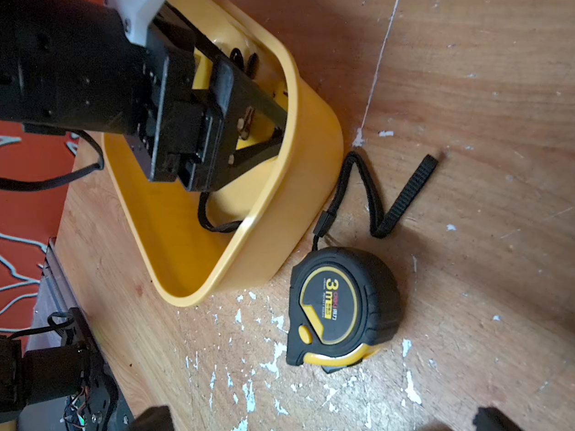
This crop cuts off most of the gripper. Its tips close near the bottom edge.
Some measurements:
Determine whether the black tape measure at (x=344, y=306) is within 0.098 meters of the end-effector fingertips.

yep

